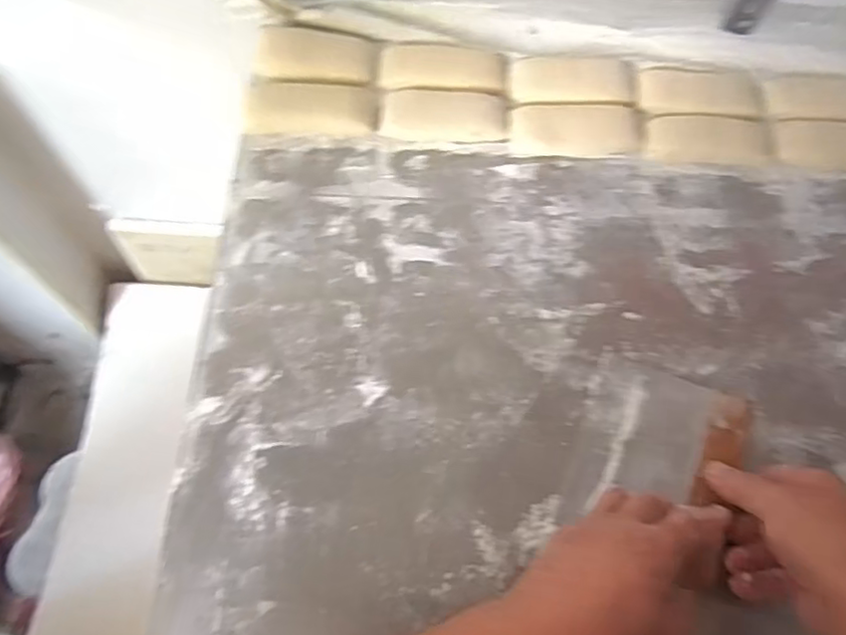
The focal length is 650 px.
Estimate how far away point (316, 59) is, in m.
0.598
